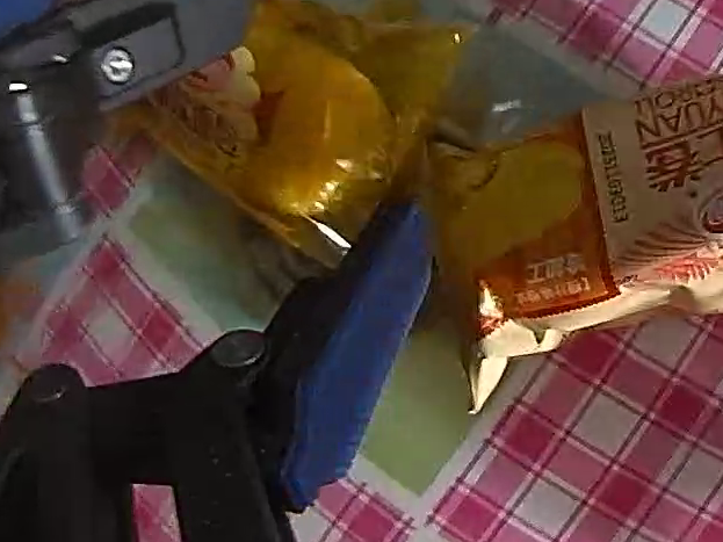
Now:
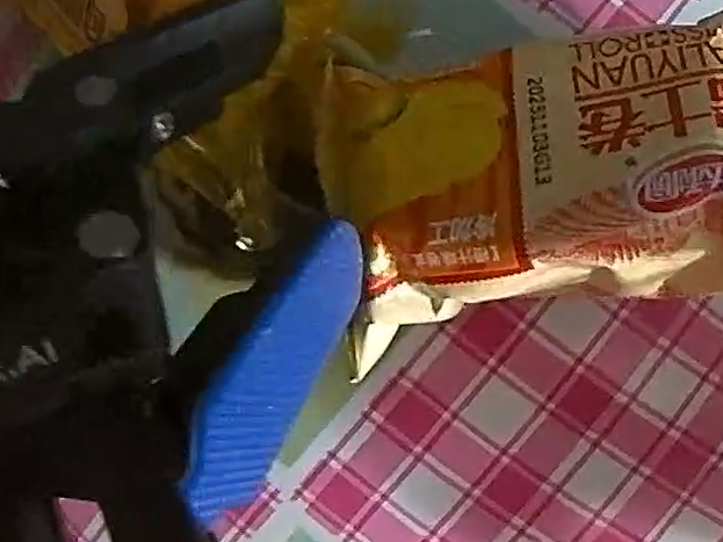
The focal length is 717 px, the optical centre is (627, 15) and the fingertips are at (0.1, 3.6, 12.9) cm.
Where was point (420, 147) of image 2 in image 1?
[511, 203]
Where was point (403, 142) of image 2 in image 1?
[496, 200]
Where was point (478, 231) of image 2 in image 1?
[570, 267]
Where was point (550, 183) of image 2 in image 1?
[627, 220]
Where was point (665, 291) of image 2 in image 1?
out of view
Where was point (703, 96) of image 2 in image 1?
out of view
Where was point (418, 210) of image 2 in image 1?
[516, 257]
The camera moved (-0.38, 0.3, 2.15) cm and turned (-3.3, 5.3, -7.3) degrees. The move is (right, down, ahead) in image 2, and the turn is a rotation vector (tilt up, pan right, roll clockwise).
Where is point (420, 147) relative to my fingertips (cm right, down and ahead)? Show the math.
Match in image 1: (511, 203)
Lens distortion: small
Corrected for the turn = (511, 203) rotated by (3.3, -5.3, 7.3) degrees = (423, 142)
Parallax in y = 142 - 147 = -5 px, too small to triangulate
Estimated depth ~ 12.3 cm
Right of the camera ~ -3.7 cm
Down from the camera ~ 2.4 cm
From the fingertips = (right, down, depth) - fingertips = (-3.7, 2.4, 12.3) - (0.1, 3.6, 12.9) = (-3.8, -1.2, -0.6) cm
Between the fingers? maybe
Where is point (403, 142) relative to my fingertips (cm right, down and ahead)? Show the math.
Match in image 1: (496, 200)
Lens distortion: small
Corrected for the turn = (496, 200) rotated by (3.3, -5.3, 7.3) degrees = (408, 138)
Parallax in x = 408 - 403 = 5 px, too small to triangulate
Estimated depth ~ 12.4 cm
Right of the camera ~ -4.1 cm
Down from the camera ~ 2.3 cm
From the fingertips = (right, down, depth) - fingertips = (-4.1, 2.3, 12.4) - (0.1, 3.6, 12.9) = (-4.2, -1.3, -0.5) cm
Between the fingers? maybe
